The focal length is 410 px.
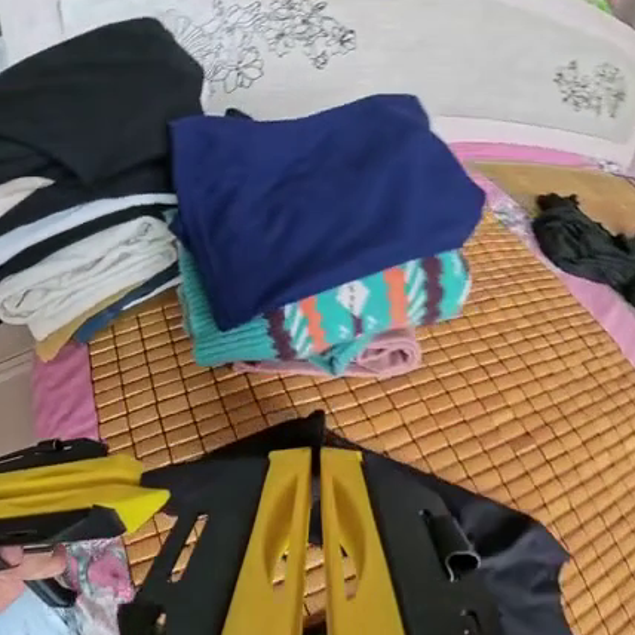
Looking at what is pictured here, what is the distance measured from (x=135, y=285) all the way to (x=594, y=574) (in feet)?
2.15

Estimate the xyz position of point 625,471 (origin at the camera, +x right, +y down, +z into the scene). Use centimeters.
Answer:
(41.6, 17.2, 44.0)

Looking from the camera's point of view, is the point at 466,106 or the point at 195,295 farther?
the point at 466,106

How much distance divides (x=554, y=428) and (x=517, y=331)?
164 mm

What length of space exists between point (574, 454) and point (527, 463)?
80 millimetres

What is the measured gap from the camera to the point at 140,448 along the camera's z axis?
41.1cm

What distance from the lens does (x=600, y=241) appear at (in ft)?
2.49

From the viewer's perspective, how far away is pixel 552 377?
0.53 metres

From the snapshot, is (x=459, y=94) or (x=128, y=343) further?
(x=459, y=94)

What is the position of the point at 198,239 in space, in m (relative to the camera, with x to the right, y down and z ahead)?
(-0.116, -0.080, 0.409)

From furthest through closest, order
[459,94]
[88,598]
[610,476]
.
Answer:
[459,94] → [610,476] → [88,598]

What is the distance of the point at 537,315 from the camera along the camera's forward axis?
2.041ft

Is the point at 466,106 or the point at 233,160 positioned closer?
the point at 233,160

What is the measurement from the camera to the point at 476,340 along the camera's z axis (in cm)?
56.4

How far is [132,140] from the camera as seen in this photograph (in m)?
0.35

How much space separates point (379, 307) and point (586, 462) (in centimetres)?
33.4

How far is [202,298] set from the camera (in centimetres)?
42.3

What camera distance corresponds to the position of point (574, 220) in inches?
31.35

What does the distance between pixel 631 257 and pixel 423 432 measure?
653 millimetres

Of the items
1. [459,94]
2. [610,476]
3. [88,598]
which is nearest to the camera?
[88,598]

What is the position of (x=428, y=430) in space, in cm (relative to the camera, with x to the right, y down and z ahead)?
(12.7, 12.5, 45.2)

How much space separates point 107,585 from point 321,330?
0.33 m

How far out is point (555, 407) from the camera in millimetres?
497
